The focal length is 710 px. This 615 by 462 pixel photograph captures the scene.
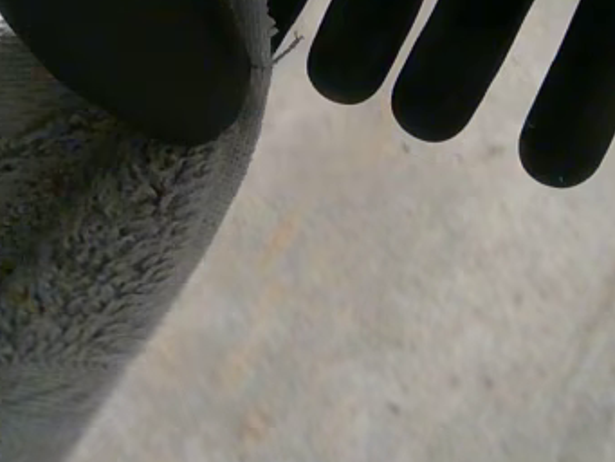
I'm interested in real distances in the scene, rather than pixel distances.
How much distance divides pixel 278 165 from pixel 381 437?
1.156 feet

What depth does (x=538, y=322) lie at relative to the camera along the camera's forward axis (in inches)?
25.53

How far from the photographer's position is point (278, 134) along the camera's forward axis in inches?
35.13

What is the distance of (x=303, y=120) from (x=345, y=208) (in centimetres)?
15.1

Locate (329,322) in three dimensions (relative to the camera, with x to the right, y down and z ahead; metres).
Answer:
(0.023, 0.091, 0.738)

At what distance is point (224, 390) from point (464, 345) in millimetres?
254

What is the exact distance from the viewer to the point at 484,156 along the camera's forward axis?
0.750m

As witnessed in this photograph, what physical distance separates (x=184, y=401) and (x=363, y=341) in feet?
0.668

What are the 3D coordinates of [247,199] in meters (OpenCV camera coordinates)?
(-0.071, -0.040, 0.865)

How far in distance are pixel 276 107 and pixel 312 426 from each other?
41.2 cm

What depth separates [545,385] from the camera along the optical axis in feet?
2.040

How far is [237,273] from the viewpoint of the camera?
2.690 ft

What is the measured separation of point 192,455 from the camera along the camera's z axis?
73.7cm

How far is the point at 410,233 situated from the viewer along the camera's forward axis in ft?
2.449

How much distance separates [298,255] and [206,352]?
0.143 m

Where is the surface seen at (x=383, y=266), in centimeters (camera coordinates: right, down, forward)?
(7.9, 3.5, 74.2)

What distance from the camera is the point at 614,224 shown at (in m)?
0.659

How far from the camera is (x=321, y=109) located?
882mm
